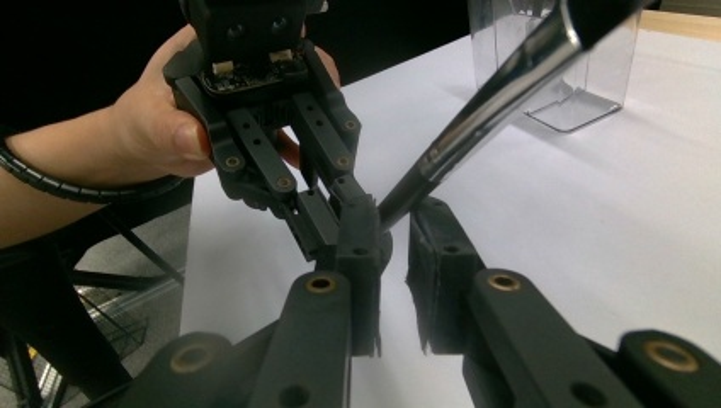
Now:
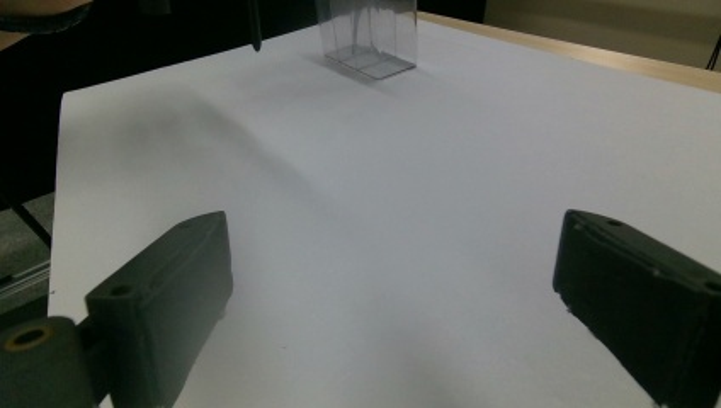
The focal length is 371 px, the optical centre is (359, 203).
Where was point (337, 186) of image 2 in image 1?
hidden
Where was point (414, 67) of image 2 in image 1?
[619, 108]
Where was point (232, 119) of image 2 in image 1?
[370, 193]
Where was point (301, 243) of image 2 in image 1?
out of view
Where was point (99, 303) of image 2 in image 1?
on the gripper
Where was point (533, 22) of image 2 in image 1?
out of view
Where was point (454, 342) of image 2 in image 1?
out of view
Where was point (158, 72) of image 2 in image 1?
hidden
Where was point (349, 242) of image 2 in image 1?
out of view
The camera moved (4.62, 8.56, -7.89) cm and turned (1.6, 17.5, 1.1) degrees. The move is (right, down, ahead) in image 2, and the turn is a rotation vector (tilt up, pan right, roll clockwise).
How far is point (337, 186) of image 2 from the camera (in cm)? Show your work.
Match in image 1: hidden, so can't triangulate
Estimated depth ≈ 27.0 cm
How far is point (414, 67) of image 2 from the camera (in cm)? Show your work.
Match in image 1: (619, 108)
Lens distortion: small
With the camera's turn undone = (619, 108) rotated by (-1.6, -17.5, -1.1) degrees = (474, 128)
Shift in y = 128 − 67 = 61 px
Pixels from centre = 128 − 203 = -75 px
Depth = (focal length × move down − pixels from centre × move ahead) ÷ shift = (371 × 8.56 − (-75) × (-7.89)) ÷ 61 = (3175.76 − 591.75) ÷ 61 = 2584.01 ÷ 61 = 42.4 cm
